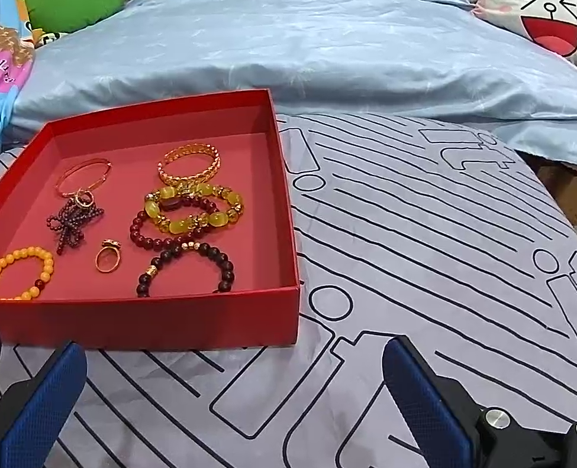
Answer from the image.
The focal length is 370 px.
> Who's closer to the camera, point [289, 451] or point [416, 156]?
point [289, 451]
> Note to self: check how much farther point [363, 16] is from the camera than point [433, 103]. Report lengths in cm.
20.1
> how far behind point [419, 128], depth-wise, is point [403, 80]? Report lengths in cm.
7.5
